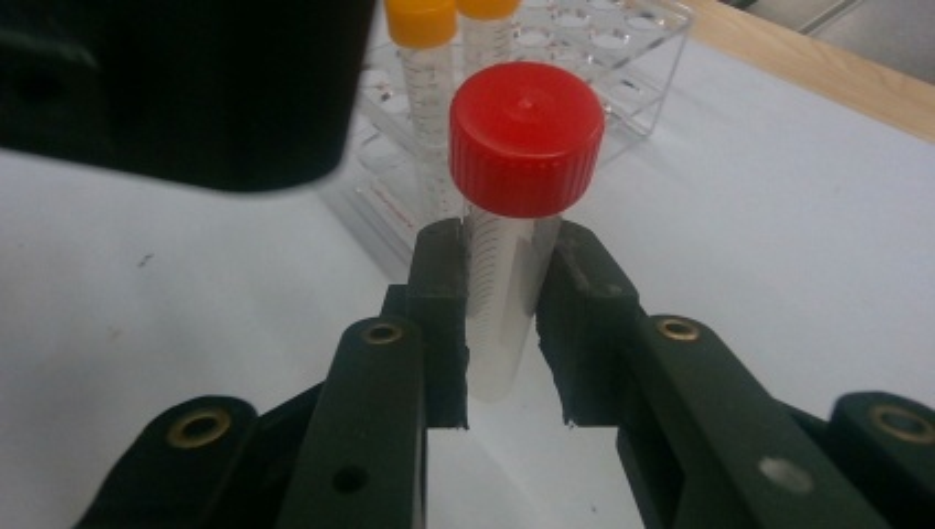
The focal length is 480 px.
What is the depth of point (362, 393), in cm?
6.1
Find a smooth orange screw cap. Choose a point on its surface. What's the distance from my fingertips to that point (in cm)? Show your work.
Where the fingertips would meet: pixel (504, 292), depth ≈ 11.2 cm
Smooth orange screw cap: pixel (433, 29), depth ≈ 13.7 cm
Forward = object depth - fingertip depth = 13.7 - 11.2 = 2.5 cm
Right of the fingertips ≈ -1.8 cm
Down from the fingertips ≈ -7.4 cm
Distance = sqrt(forward^2 + right^2 + down^2) = sqrt(2.5^2 + (-1.8)^2 + (-7.4)^2) = 8.0 cm
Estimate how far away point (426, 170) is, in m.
0.17
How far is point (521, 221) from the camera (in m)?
0.07
